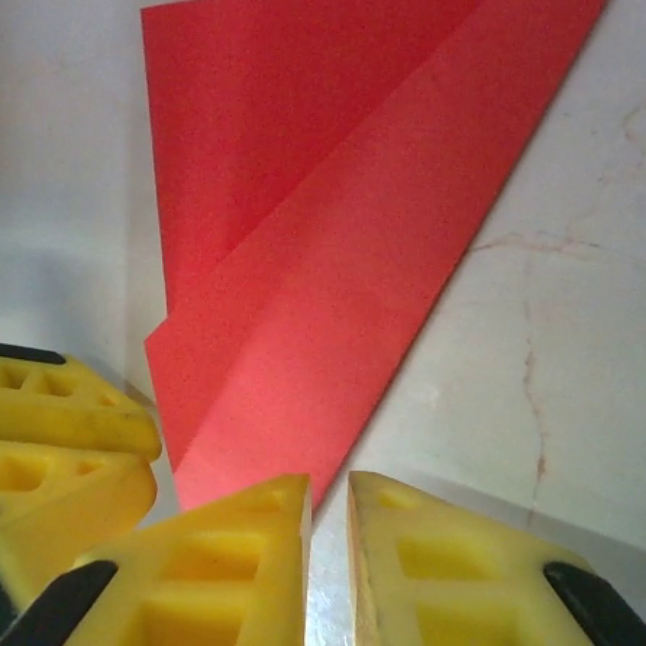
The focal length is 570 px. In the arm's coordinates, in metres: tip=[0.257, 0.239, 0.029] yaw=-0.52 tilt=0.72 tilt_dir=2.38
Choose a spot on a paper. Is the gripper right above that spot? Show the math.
Paper: pixel (342, 128)
Going straight down, the gripper lands at: (392, 455)
Offset right in the image ≈ -0.012 m
Offset up in the image ≈ 0.059 m
Image right, in the arm's axes = (cos(yaw), sin(yaw)) = (cos(-0.52), sin(-0.52)) = (0.868, -0.497)
Image up, in the arm's axes = (-sin(yaw), cos(yaw)) = (0.497, 0.868)
Move = offset right · image right + offset up · image up = -0.012 · (0.868, -0.497) + 0.059 · (0.497, 0.868) = (0.019, 0.057) m
Target = tip + move = (0.257, 0.239) + (0.019, 0.057) = (0.276, 0.296) m
Length of the move = √(0.019² + 0.057²) = 0.060 m
Lined up (within 0.02 m)? 0.060 ≥ 0.02, so no
